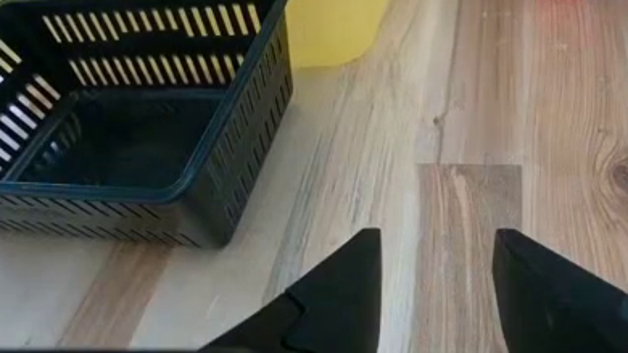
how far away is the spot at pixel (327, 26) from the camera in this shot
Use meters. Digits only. 0.236
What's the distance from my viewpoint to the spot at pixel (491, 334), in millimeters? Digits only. 155
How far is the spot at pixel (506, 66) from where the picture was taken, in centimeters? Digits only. 22.5
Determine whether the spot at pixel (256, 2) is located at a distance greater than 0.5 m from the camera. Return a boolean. False
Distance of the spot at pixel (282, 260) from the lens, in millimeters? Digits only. 196
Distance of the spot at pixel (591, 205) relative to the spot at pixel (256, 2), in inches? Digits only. 6.0
